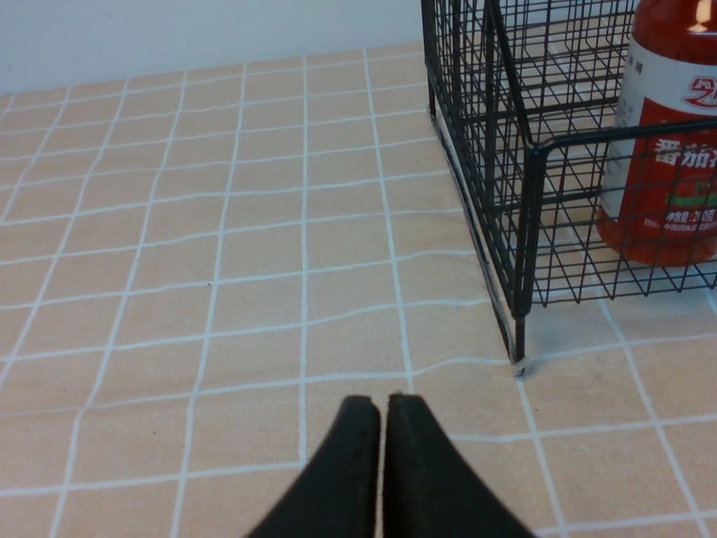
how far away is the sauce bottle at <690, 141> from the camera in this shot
Approximately 232 millimeters.
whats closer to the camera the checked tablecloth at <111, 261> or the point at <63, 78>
The checked tablecloth at <111, 261>.
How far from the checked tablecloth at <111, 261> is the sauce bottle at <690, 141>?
Approximately 296 millimeters.
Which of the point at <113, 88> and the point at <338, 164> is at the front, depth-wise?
The point at <338, 164>.
